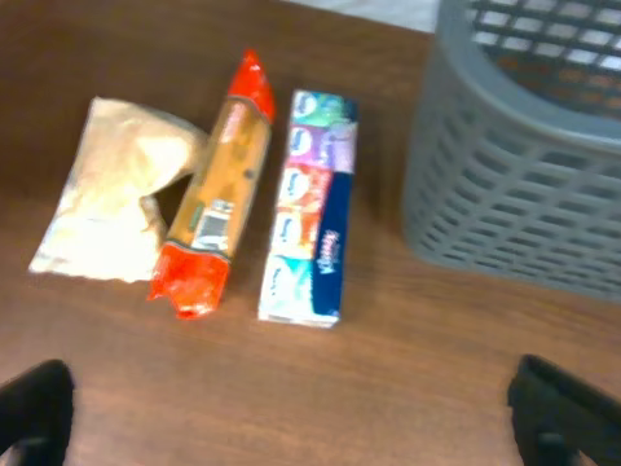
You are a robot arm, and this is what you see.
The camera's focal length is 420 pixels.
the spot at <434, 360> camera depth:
42.2 centimeters
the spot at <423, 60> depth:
61.1 centimeters
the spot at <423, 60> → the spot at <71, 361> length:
58.3 centimeters
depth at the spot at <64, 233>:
43.4 centimeters
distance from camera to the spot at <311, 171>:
44.5 centimeters
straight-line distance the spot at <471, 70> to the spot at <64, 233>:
41.3 centimeters
